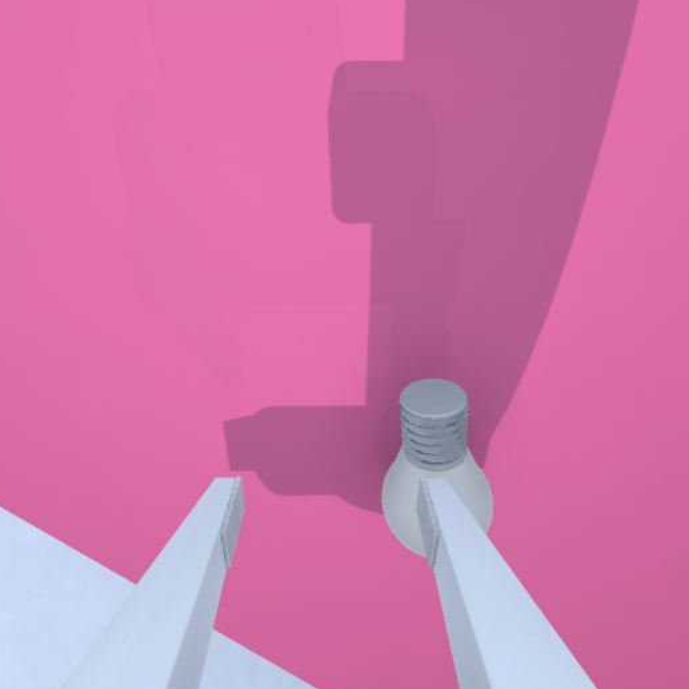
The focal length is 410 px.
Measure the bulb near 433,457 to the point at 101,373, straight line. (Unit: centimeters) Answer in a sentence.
A string stretched from the bulb near 433,457 to the point at 101,373 would measure 14.1 centimetres.
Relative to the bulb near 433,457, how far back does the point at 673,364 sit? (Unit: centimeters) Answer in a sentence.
The point at 673,364 is more remote from the camera than the bulb near 433,457 by 2.6 centimetres.
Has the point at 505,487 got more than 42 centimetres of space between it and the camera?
no
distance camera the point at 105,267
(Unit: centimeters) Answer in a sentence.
In camera coordinates, the point at 105,267 has a depth of 15.3 centimetres.
